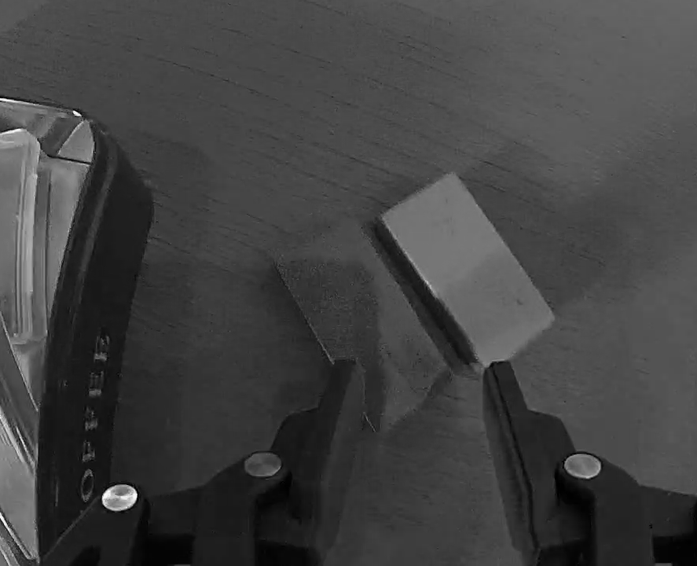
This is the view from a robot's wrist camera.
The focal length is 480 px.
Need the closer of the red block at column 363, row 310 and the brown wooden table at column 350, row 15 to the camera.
the red block
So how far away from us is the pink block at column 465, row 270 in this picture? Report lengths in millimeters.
131 millimetres
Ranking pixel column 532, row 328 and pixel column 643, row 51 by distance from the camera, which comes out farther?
pixel column 643, row 51
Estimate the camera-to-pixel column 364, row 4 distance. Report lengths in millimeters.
158 millimetres
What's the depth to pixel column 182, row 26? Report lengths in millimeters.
152 millimetres
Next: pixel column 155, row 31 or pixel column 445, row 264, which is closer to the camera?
pixel column 445, row 264
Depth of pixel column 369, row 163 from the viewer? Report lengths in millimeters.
148 millimetres
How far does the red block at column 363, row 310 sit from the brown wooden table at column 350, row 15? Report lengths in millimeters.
107 millimetres
